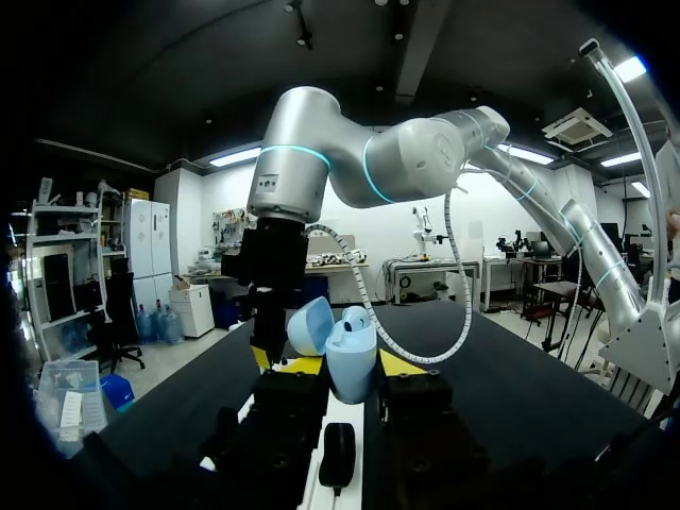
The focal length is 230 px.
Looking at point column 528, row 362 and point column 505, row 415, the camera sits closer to point column 505, row 415.
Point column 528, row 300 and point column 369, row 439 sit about 133 inches from each other.
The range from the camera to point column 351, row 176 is 10 inches.
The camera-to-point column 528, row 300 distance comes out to 98 inches.
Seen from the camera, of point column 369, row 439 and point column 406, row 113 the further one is point column 406, row 113.
